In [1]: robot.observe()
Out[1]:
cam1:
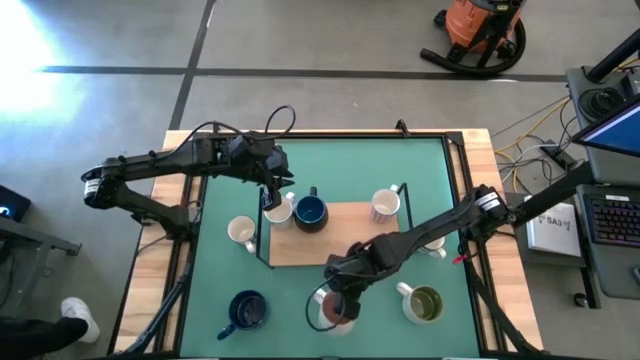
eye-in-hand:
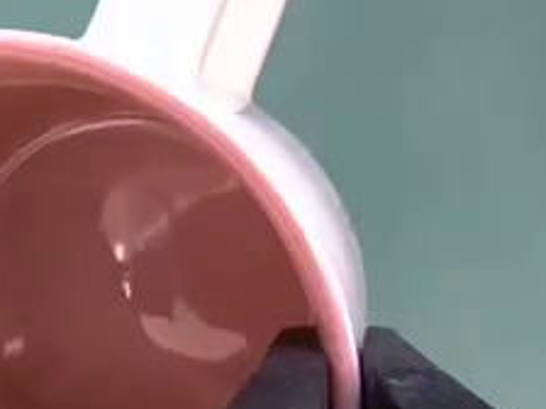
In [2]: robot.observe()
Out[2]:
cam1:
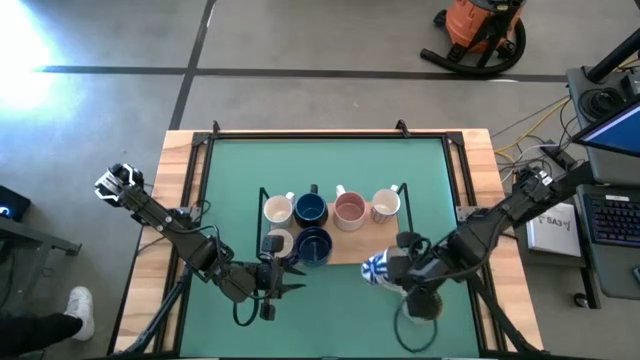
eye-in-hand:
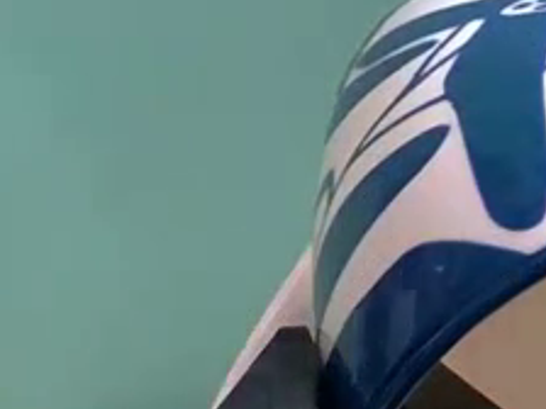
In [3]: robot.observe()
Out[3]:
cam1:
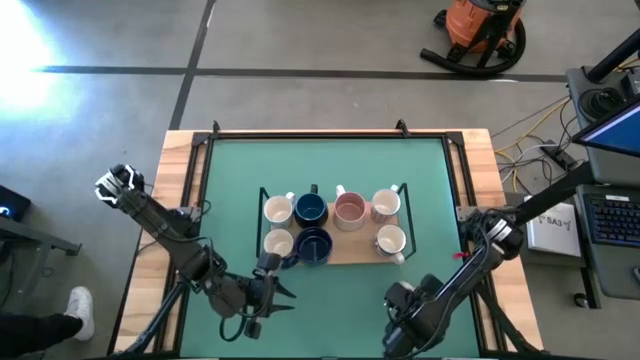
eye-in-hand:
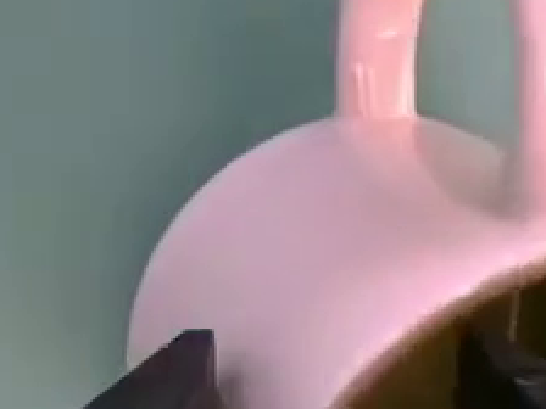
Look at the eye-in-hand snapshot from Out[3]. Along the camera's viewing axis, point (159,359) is 3.7 inches out.
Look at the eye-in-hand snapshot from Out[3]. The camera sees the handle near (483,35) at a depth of 7.1 inches.
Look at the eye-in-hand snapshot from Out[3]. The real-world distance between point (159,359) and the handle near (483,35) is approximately 4.8 inches.
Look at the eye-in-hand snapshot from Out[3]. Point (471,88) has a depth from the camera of 7.2 inches.
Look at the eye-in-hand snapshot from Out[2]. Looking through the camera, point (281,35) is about 12.7 inches away.
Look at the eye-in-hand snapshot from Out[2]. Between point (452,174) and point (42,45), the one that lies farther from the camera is point (42,45).
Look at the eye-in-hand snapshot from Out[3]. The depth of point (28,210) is 6.5 inches.
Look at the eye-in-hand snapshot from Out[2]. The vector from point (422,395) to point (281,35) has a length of 10.1 inches.
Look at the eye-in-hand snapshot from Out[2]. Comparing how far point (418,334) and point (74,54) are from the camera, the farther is point (74,54).
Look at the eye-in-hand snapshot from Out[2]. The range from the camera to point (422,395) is 3.2 inches.
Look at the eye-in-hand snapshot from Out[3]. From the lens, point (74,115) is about 6.4 inches away.
